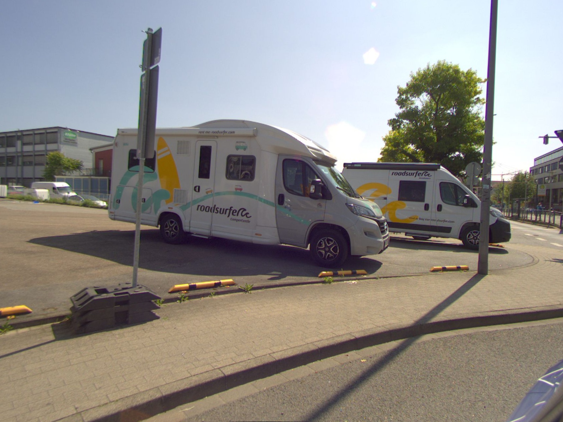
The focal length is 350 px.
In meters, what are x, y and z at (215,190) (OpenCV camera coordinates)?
(-1.44, -0.44, 7.61)

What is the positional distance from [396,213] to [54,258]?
979 cm

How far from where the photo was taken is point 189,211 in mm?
7912

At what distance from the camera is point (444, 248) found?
1040 cm

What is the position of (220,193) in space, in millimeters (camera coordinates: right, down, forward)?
(-1331, -369, 7545)

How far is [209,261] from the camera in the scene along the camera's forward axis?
21.6 feet

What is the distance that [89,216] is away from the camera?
14484 millimetres

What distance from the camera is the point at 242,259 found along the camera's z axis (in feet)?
22.9

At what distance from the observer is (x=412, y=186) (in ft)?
38.4

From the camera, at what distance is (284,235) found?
7.11 m

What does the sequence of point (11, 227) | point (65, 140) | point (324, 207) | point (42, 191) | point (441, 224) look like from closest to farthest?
1. point (324, 207)
2. point (11, 227)
3. point (441, 224)
4. point (42, 191)
5. point (65, 140)

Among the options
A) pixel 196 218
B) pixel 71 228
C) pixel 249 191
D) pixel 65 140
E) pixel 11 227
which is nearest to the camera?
pixel 249 191

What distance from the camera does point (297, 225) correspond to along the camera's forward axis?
6.94m

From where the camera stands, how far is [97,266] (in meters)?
5.67

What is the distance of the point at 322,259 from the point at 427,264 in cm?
243

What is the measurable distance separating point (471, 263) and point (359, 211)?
3.10 meters

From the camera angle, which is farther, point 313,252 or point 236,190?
point 236,190

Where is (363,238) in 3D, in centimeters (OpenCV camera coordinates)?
(151, 49, 652)

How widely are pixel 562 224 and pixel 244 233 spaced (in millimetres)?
32442

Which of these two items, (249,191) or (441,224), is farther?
(441,224)

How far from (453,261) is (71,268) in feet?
25.0

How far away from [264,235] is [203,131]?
2.58 meters
